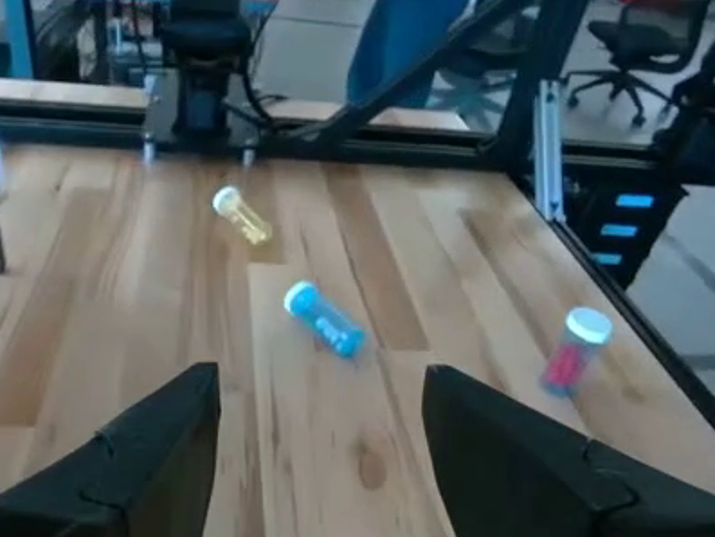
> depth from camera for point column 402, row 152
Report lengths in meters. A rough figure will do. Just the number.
0.69
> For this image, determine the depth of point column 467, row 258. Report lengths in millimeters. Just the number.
557
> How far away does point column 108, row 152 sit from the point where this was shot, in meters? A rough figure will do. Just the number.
0.60
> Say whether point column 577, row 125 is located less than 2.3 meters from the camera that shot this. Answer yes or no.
no
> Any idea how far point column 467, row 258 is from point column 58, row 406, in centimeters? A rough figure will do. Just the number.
37
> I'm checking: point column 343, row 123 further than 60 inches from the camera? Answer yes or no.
no
